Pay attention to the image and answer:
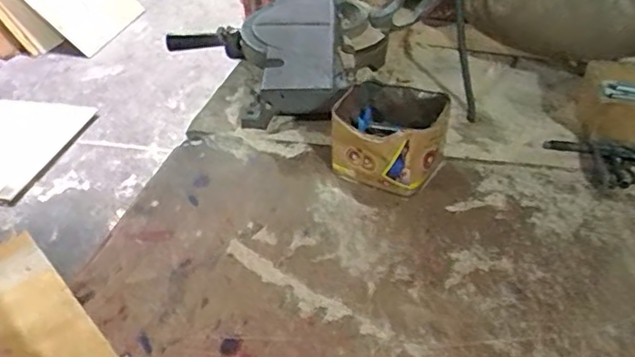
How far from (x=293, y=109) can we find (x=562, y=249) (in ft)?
1.232

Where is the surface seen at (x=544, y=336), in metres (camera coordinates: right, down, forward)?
(0.193, 0.135, 0.505)

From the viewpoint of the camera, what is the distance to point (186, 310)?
1.812ft

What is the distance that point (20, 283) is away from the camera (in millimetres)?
566

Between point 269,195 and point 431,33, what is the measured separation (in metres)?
0.395

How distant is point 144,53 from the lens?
8.041 feet

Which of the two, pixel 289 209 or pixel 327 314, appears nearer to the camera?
pixel 327 314

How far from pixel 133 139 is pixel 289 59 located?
4.520 ft

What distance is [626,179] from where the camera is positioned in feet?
2.116

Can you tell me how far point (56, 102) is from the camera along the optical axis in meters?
2.304

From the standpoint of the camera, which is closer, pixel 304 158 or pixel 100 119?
pixel 304 158

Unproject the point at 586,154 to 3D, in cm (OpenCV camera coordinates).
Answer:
(31.1, -2.8, 68.5)

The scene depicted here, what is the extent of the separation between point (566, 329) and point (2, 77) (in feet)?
8.165

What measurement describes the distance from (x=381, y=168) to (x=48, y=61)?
2.240 metres

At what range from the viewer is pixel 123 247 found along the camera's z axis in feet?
2.071

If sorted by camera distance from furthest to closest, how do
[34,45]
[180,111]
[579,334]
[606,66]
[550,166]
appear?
[34,45], [180,111], [606,66], [550,166], [579,334]

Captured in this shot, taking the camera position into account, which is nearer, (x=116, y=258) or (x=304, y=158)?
(x=116, y=258)

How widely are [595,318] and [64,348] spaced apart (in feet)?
1.499

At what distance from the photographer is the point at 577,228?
59.9cm

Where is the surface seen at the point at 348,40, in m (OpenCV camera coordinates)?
(0.044, -0.193, 0.829)

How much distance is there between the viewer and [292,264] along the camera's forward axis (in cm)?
58.8

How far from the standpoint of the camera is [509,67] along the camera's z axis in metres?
0.861

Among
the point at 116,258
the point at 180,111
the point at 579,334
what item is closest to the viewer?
the point at 579,334
